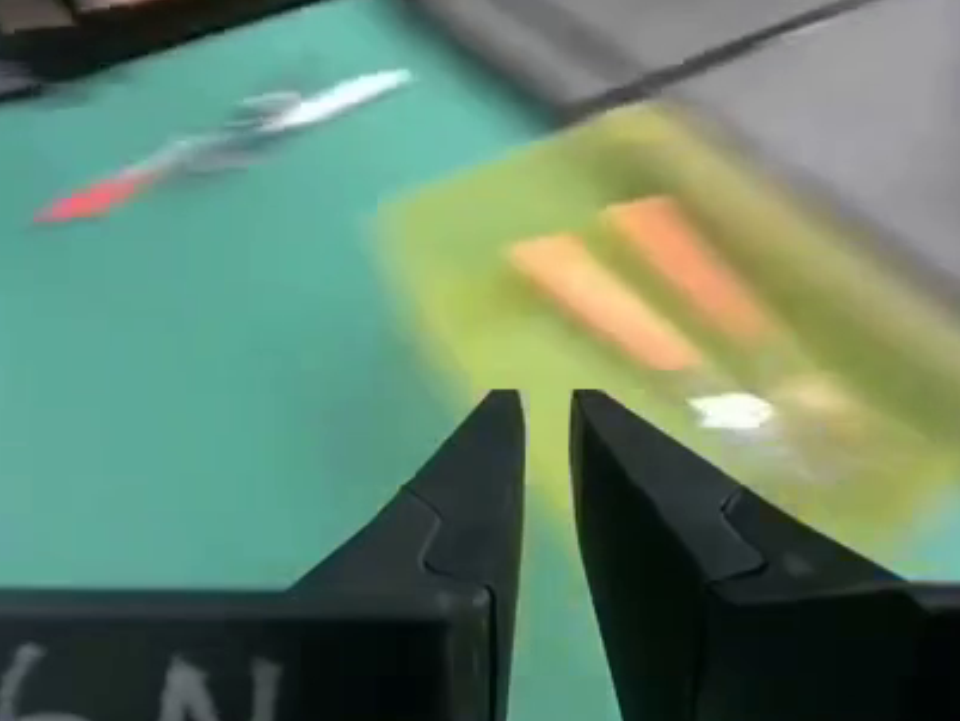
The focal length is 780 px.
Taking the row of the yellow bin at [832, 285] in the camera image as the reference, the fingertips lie below it.
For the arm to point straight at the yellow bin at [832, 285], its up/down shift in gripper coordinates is 0.075 metres down.
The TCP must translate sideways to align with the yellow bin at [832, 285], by 0.160 metres right.
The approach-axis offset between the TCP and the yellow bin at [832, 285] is 0.268 metres.
